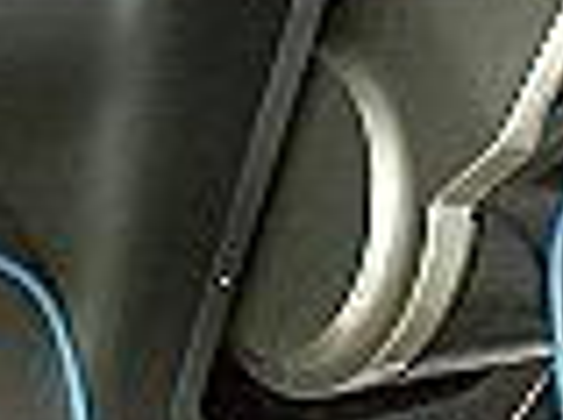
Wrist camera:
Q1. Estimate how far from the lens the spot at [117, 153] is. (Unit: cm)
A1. ~20.7 cm

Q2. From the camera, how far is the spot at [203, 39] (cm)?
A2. ~19.8 cm

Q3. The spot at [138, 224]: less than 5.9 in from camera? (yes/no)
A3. no

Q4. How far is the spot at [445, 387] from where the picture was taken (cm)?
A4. ~31.9 cm

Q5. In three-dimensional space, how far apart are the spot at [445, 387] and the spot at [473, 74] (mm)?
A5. ~203 mm

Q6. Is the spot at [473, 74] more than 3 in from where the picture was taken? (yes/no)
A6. yes

